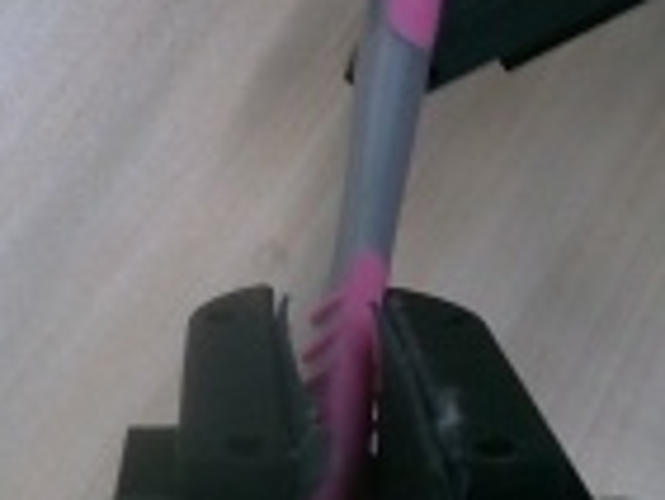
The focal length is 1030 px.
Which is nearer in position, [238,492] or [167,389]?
[238,492]

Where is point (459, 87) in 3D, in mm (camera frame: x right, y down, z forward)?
(23, -29, 193)

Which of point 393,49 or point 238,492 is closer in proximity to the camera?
point 238,492

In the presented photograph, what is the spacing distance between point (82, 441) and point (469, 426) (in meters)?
0.096

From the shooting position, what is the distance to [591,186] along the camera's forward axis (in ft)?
0.651

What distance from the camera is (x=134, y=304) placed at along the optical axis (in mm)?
166

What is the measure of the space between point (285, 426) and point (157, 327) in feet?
0.292

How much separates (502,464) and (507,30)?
83mm

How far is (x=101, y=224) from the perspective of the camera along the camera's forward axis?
0.167 meters

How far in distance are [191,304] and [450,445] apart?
0.317 ft

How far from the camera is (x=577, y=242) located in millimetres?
195

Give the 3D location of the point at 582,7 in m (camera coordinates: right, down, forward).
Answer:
(0.032, -0.032, 0.141)

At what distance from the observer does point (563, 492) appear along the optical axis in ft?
0.251

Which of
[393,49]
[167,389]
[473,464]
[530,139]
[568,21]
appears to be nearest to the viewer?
[473,464]

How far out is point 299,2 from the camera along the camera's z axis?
186 mm

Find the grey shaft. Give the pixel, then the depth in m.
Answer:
(379, 120), 0.111 m

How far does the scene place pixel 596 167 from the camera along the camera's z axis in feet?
0.655

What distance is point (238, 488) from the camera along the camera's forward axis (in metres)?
0.076
